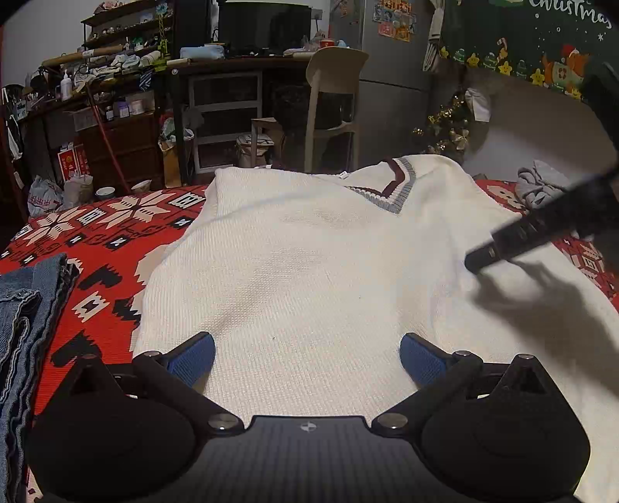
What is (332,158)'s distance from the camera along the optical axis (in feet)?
5.054

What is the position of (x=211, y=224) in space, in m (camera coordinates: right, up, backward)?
(-0.073, 0.033, -0.206)

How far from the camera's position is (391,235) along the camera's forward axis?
234 millimetres

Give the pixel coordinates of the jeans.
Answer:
[23, 309]

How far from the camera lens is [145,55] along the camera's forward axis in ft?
3.670

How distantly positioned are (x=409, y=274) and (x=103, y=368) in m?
0.191

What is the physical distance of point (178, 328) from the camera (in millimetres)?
146

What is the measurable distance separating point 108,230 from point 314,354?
0.252 meters

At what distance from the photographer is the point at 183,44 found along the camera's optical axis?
1038 millimetres

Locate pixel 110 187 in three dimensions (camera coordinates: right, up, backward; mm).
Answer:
(-1167, 483, -1352)

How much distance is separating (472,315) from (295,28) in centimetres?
205.3

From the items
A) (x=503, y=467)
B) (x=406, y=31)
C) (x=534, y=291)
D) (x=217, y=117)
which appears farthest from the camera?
(x=217, y=117)

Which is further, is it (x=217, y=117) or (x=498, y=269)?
(x=217, y=117)

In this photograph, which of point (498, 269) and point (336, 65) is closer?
point (498, 269)

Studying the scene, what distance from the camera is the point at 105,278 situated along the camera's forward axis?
0.191m

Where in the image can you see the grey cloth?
(537, 185)

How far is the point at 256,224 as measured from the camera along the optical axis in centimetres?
21.4

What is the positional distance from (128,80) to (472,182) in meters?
1.680

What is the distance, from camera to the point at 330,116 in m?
1.032
